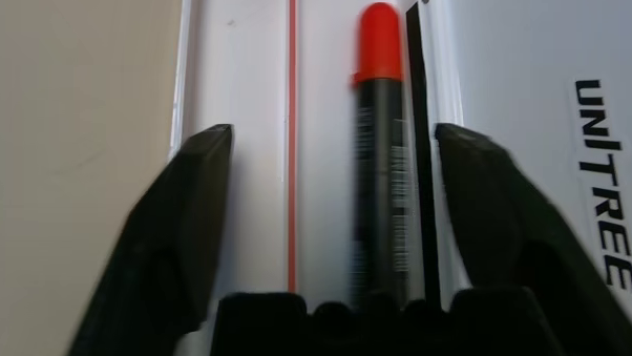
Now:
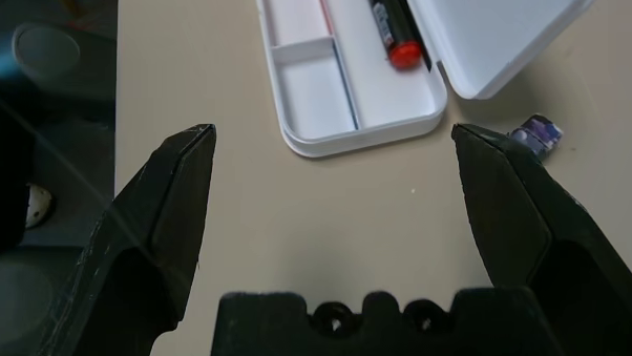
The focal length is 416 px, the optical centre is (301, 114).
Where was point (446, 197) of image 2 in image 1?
out of view
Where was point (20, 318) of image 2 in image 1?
out of view
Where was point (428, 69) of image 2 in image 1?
out of view
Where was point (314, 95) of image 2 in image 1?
out of view
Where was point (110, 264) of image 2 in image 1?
on the gripper
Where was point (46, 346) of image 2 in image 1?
on the gripper
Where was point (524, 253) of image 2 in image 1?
on the gripper
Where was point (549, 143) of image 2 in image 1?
out of view
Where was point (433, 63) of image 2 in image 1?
out of view
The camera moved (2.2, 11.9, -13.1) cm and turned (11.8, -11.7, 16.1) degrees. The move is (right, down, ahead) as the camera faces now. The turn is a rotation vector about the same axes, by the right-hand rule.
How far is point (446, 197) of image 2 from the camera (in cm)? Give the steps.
Same point in image 1: out of view, so can't triangulate
Estimated depth ≈ 21.0 cm
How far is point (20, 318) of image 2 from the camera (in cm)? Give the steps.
Same point in image 1: out of view, so can't triangulate
Estimated depth ≈ 32.5 cm
